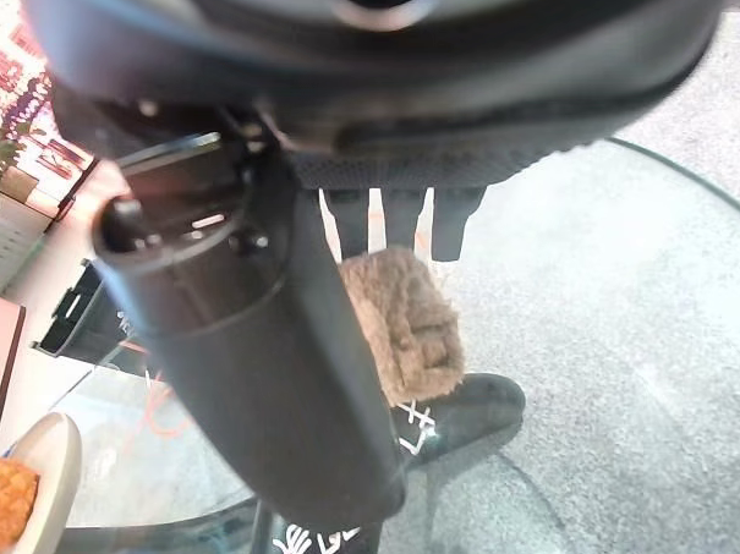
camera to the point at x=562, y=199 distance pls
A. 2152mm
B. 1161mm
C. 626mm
C

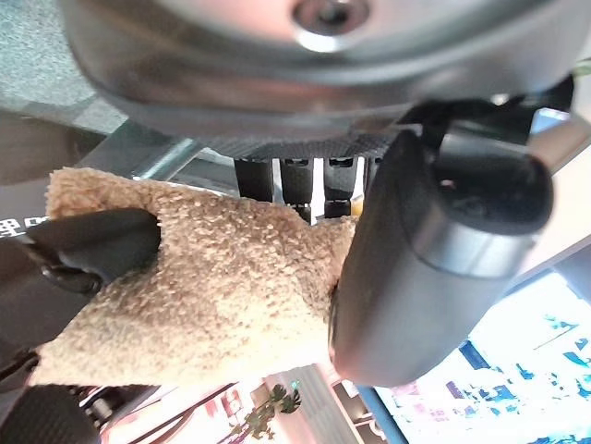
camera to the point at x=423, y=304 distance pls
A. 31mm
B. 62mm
B

